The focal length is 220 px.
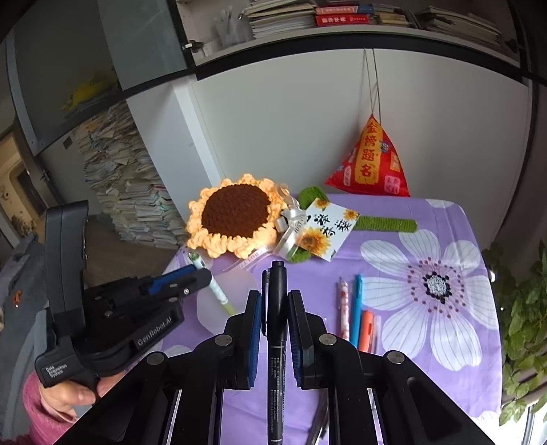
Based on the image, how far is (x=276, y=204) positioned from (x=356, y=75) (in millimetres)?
398

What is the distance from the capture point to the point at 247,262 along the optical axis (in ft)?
1.16

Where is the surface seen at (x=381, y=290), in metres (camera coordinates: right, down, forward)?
(0.153, 0.094, 0.280)

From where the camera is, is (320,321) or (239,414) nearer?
(320,321)

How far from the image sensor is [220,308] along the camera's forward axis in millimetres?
220

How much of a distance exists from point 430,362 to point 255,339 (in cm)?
25.1

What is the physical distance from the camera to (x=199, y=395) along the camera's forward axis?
4.7 centimetres

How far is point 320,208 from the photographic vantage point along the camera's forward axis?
0.39 meters

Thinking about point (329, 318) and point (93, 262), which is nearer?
point (329, 318)

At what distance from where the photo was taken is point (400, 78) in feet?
1.34

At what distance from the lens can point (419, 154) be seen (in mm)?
522

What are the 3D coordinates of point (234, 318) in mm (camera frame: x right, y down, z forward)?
(-18, 44, 96)

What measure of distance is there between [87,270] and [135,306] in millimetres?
1940

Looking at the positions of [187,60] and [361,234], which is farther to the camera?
[187,60]

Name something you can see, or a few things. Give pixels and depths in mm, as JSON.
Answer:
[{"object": "black marker", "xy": [276, 317], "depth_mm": 111}]

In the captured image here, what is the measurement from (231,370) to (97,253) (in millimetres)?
2108

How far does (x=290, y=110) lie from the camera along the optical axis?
0.56 meters

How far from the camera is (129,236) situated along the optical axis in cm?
142.7
